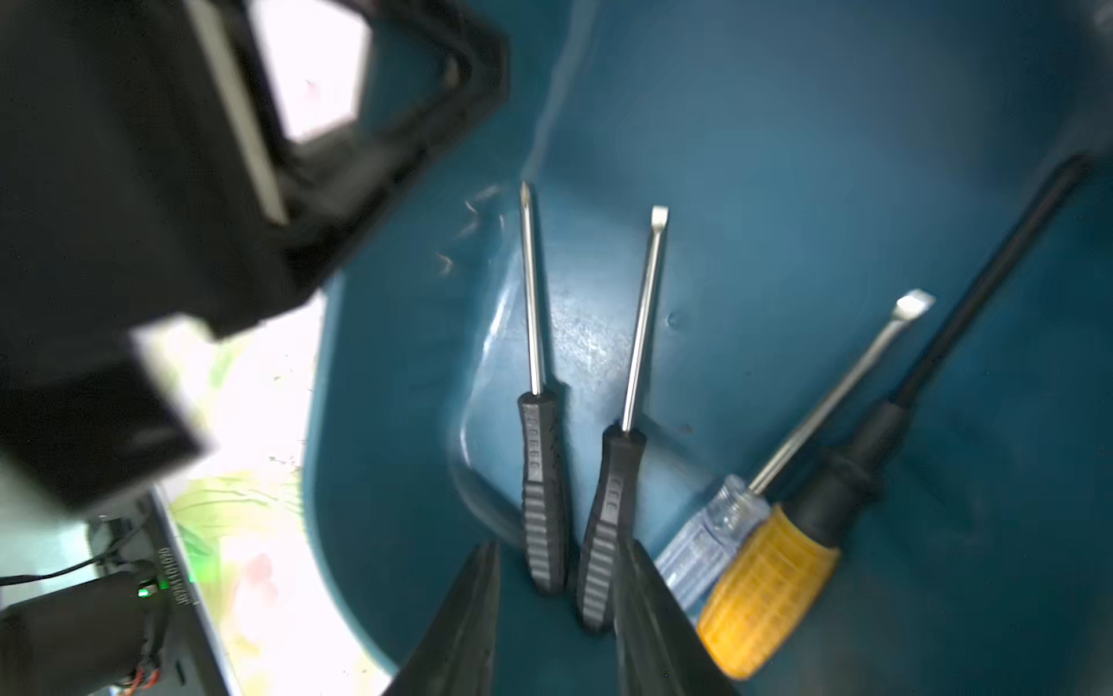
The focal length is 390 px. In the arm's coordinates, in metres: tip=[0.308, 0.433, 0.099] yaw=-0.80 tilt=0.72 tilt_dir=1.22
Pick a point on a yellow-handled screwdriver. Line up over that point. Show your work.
Yellow-handled screwdriver: pixel (778, 572)
Going straight down, the gripper lands at: (597, 521)
Offset right in the picture ≈ 0.055 m
Offset up in the picture ≈ -0.009 m
Picture right, in the arm's axes = (cos(yaw), sin(yaw)) = (cos(-0.80), sin(-0.80)) = (0.697, -0.717)
Picture up, in the arm's axes = (-sin(yaw), cos(yaw)) = (0.717, 0.697)
Move = offset right · picture right + offset up · picture up = 0.055 · (0.697, -0.717) + (-0.009) · (0.717, 0.697) = (0.032, -0.046) m
New position = tip + move = (0.308, 0.433) + (0.032, -0.046) = (0.340, 0.387) m
Length of the move = √(0.032² + (-0.046)²) = 0.056 m
Lined up already (within 0.02 m)? 0.056 ≥ 0.02, so no
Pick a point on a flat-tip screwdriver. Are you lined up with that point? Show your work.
Flat-tip screwdriver: pixel (609, 500)
Going straight down, the gripper lands at: (597, 521)
Offset right in the picture ≈ 0.005 m
Offset up in the picture ≈ 0.006 m
Picture right, in the arm's axes = (cos(yaw), sin(yaw)) = (cos(-0.80), sin(-0.80)) = (0.697, -0.717)
Picture up, in the arm's axes = (-sin(yaw), cos(yaw)) = (0.717, 0.697)
Move = offset right · picture right + offset up · picture up = 0.005 · (0.697, -0.717) + 0.006 · (0.717, 0.697) = (0.008, 0.001) m
New position = tip + move = (0.308, 0.433) + (0.008, 0.001) = (0.316, 0.434) m
Length of the move = √(0.008² + 0.001²) = 0.008 m
Lined up (within 0.02 m)? 0.008 < 0.02, so yes
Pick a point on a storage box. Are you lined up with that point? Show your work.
Storage box: pixel (783, 151)
Going straight down, the gripper lands at: (597, 521)
Offset right in the picture ≈ 0.062 m
Offset up in the picture ≈ 0.104 m
Picture right, in the arm's axes = (cos(yaw), sin(yaw)) = (cos(-0.80), sin(-0.80)) = (0.697, -0.717)
Picture up, in the arm's axes = (-sin(yaw), cos(yaw)) = (0.717, 0.697)
Move = offset right · picture right + offset up · picture up = 0.062 · (0.697, -0.717) + 0.104 · (0.717, 0.697) = (0.118, 0.028) m
New position = tip + move = (0.308, 0.433) + (0.118, 0.028) = (0.426, 0.461) m
Length of the move = √(0.118² + 0.028²) = 0.121 m
Lined up (within 0.02 m)? 0.121 ≥ 0.02, so no
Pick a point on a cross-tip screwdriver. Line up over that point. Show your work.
Cross-tip screwdriver: pixel (542, 481)
Going straight down, the gripper lands at: (597, 521)
Offset right in the picture ≈ -0.019 m
Offset up in the picture ≈ 0.012 m
Picture right, in the arm's axes = (cos(yaw), sin(yaw)) = (cos(-0.80), sin(-0.80)) = (0.697, -0.717)
Picture up, in the arm's axes = (-sin(yaw), cos(yaw)) = (0.717, 0.697)
Move = offset right · picture right + offset up · picture up = -0.019 · (0.697, -0.717) + 0.012 · (0.717, 0.697) = (-0.005, 0.022) m
New position = tip + move = (0.308, 0.433) + (-0.005, 0.022) = (0.303, 0.455) m
Length of the move = √((-0.005)² + 0.022²) = 0.023 m
Lined up already (within 0.02 m)? 0.023 ≥ 0.02, so no
